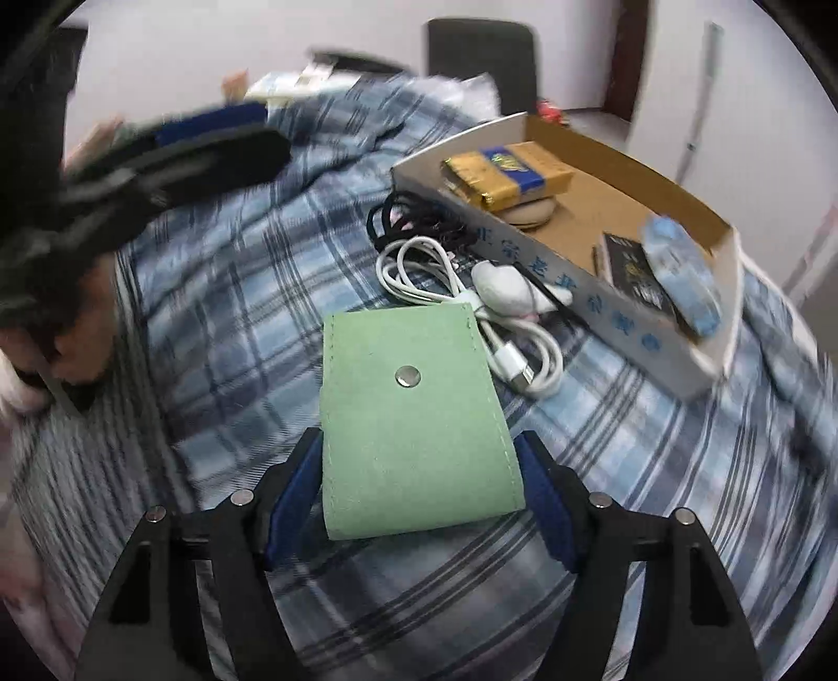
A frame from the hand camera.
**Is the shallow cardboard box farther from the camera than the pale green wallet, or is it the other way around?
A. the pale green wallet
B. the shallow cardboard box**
B

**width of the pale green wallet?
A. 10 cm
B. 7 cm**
B

